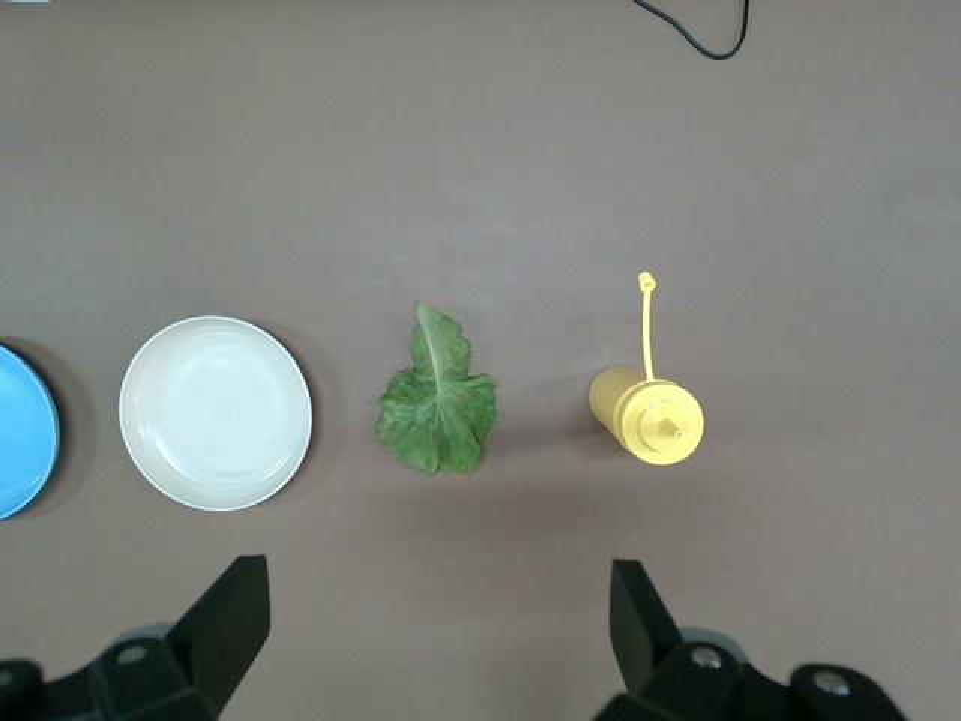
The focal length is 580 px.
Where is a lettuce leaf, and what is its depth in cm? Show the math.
Pixel: (439, 409)
Opposite edges: (415, 467), (465, 338)
Span in the image = √((465 - 415)² + (467 - 338)²) = 138 px
True span ≈ 14.0 cm
Depth = focal length × true span / span in the image = 580 × 14.0 / 138 = 58.8 cm
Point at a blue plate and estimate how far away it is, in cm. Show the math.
Pixel: (27, 413)
Opposite edges: (29, 365), (29, 502)
Span in the image = 502 - 365 = 137 px
True span ≈ 14.2 cm
Depth = focal length × true span / span in the image = 580 × 14.2 / 137 = 60.1 cm
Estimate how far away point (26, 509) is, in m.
0.62
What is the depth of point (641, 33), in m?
0.56
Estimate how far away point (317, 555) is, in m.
0.61
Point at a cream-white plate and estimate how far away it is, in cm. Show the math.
Pixel: (215, 397)
Opposite edges: (146, 343), (285, 482)
Span in the image = √((285 - 146)² + (482 - 343)²) = 197 px
True span ≈ 19.8 cm
Depth = focal length × true span / span in the image = 580 × 19.8 / 197 = 58.3 cm
